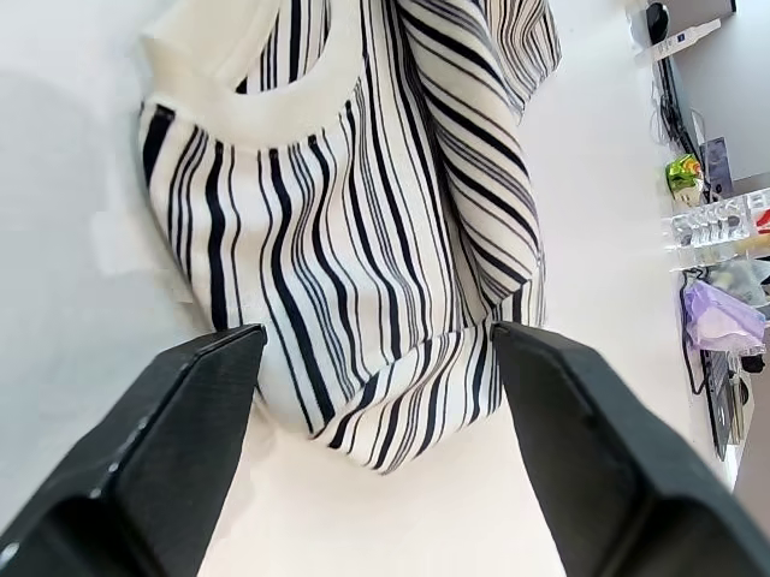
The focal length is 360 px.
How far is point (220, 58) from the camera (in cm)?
10.2
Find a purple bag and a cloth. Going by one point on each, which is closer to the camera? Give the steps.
Purple bag: at (723, 323), depth ≈ 56.0 cm
Cloth: at (341, 197), depth ≈ 12.8 cm
Compare the depths: 12.8 < 56.0
Closer: cloth
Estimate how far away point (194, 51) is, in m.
0.10
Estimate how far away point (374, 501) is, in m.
0.13
